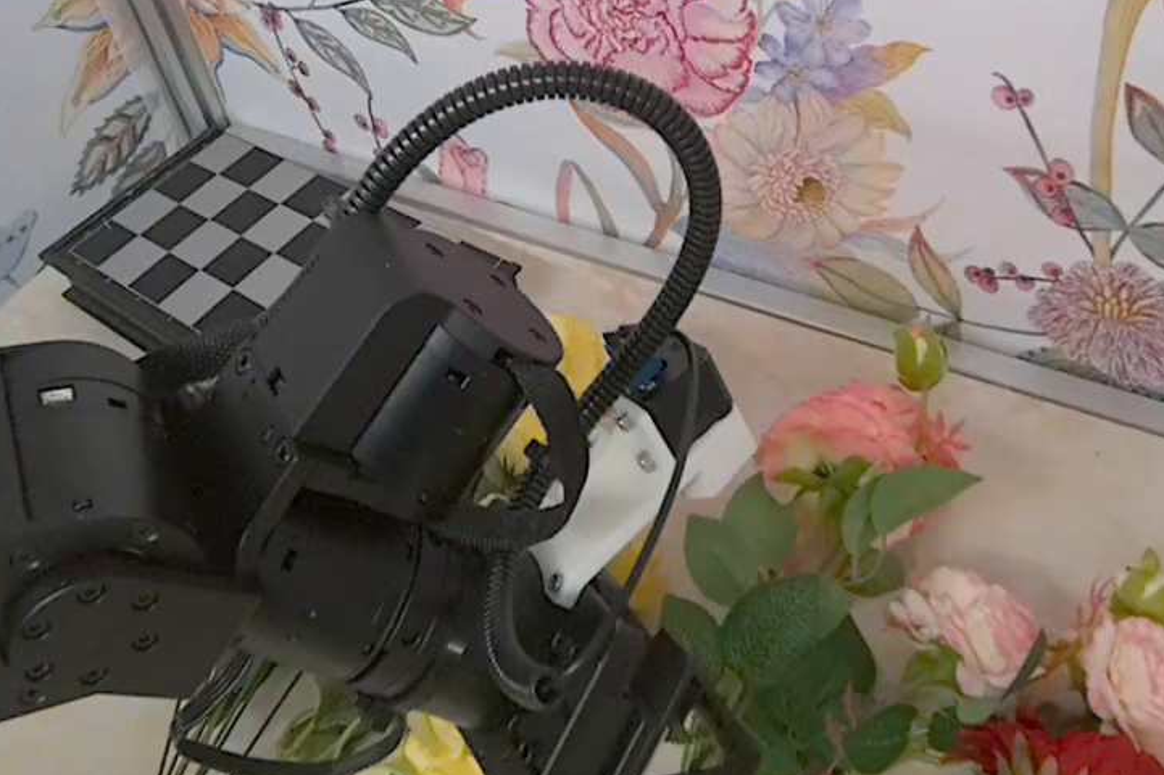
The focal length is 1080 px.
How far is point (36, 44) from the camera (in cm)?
81.0
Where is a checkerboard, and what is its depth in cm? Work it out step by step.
Pixel: (194, 248)
Edge pixels: (100, 318), (309, 168)
Size in pixels = √((309 - 100)² + (318 - 168)²) = 257 px
Real size ≈ 17.2 cm
Depth = focal length × real size / size in pixels = 1080 × 17.2 / 257 = 72.3 cm
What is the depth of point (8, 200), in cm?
82.1
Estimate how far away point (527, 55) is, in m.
0.692
